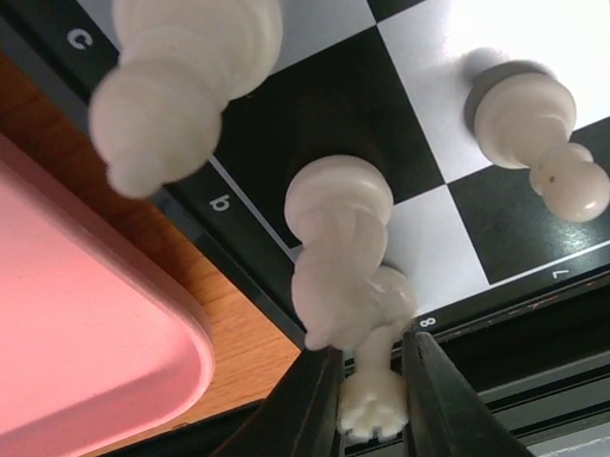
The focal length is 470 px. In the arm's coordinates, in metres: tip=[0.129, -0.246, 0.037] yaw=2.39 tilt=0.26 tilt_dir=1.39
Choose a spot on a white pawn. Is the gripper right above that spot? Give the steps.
White pawn: pixel (525, 115)
Spot straight below the gripper: (375, 360)
Gap right in the picture ~ 0.023 m
Gap up in the picture ~ 0.053 m
Picture right, in the arm's axes = (cos(yaw), sin(yaw)) = (cos(2.39), sin(2.39)) = (-0.731, 0.683)
Picture up, in the arm's axes = (-sin(yaw), cos(yaw)) = (-0.683, -0.731)
Move = gap right * picture right + gap up * picture up = 0.023 * (-0.731, 0.683) + 0.053 * (-0.683, -0.731) = (-0.053, -0.023) m
New position = tip + move = (0.129, -0.246) + (-0.053, -0.023) = (0.076, -0.269) m
Length of the move = sqrt((-0.053)**2 + (-0.023)**2) = 0.058 m
Lined up (within 0.02 m)? 0.058 >= 0.02, so no
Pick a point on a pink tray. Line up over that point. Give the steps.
Pink tray: pixel (104, 353)
Spot straight below the gripper: (375, 360)
Gap right in the picture ~ -0.068 m
Gap up in the picture ~ -0.021 m
Picture right, in the arm's axes = (cos(yaw), sin(yaw)) = (cos(2.39), sin(2.39)) = (-0.731, 0.683)
Picture up, in the arm's axes = (-sin(yaw), cos(yaw)) = (-0.683, -0.731)
Move = gap right * picture right + gap up * picture up = -0.068 * (-0.731, 0.683) + (-0.021) * (-0.683, -0.731) = (0.064, -0.031) m
New position = tip + move = (0.129, -0.246) + (0.064, -0.031) = (0.193, -0.277) m
Length of the move = sqrt(0.064**2 + (-0.031)**2) = 0.071 m
Lined up before the move (within 0.02 m)? 0.071 >= 0.02, so no
